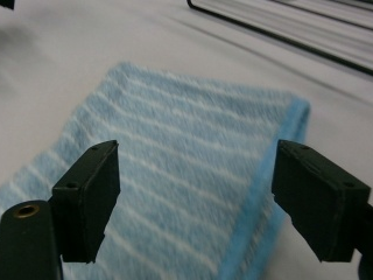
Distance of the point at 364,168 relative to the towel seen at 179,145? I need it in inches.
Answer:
4.4 inches
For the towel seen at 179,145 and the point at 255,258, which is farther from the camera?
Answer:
the towel seen at 179,145
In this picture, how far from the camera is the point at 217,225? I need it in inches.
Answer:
5.6 inches
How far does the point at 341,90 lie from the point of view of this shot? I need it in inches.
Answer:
7.2 inches
